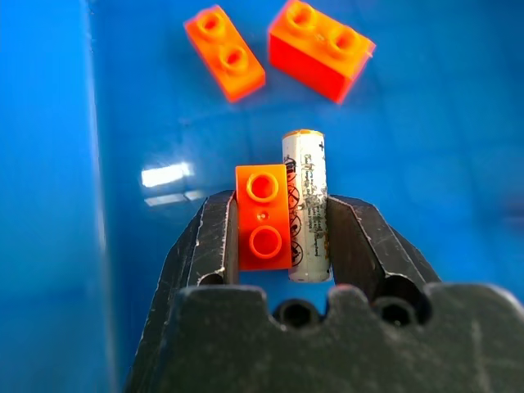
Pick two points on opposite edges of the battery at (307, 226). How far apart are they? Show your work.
Real size ≈ 5.1 cm
Edge pixels: (302, 129), (310, 281)
Size in pixels = sqrt((310 - 302)^2 + (281 - 129)^2) = 152 px
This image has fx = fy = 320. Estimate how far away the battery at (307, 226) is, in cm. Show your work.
Depth = focal length * real size / size in pixels = 320 * 5.1 / 152 = 10.7 cm
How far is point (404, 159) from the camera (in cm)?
11.0
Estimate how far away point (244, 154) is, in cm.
11.3
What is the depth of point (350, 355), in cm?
4.7
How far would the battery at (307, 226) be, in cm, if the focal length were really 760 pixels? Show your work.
Depth = focal length * real size / size in pixels = 760 * 5.1 / 152 = 25.5 cm
